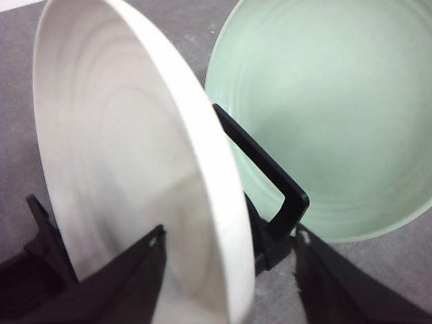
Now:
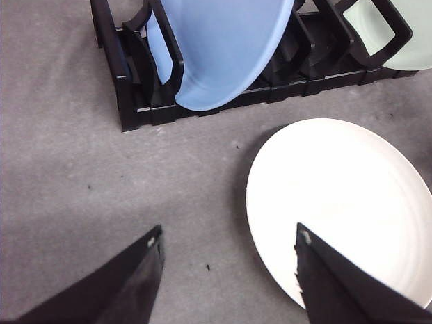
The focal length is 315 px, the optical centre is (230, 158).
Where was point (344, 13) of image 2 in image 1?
hidden
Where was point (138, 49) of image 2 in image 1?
out of view
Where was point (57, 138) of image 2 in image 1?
out of view
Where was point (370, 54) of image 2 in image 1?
[266, 220]
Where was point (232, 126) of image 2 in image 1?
out of view
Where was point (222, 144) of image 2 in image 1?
out of view
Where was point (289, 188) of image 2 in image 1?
out of view
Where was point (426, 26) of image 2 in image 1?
[334, 155]
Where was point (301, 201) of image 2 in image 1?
out of view
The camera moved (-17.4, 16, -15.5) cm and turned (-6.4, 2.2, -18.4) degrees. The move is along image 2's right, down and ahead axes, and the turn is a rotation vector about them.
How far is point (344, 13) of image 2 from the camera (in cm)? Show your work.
Match in image 1: hidden, so can't triangulate
Depth ~ 42.5 cm
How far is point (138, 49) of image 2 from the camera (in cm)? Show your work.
Match in image 1: out of view, so can't triangulate
Depth ~ 33.2 cm
